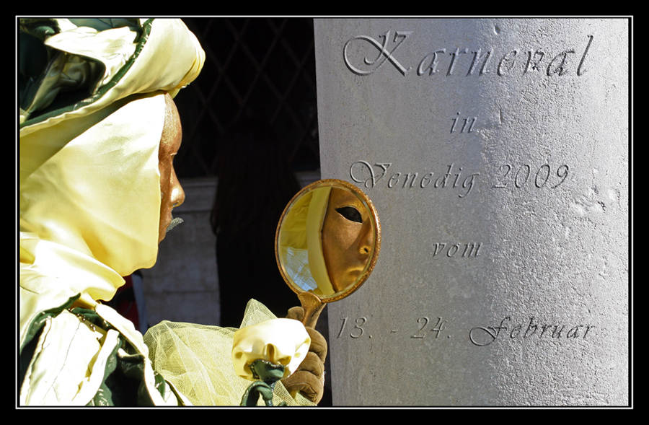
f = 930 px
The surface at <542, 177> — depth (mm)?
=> 1243 mm
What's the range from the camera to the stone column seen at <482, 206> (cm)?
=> 125.4 cm
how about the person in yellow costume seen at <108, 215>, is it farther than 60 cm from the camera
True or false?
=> true
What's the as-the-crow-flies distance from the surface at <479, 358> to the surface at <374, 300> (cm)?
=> 16.7 cm
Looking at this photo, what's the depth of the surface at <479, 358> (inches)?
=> 49.9 in
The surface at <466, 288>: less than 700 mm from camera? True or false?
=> false
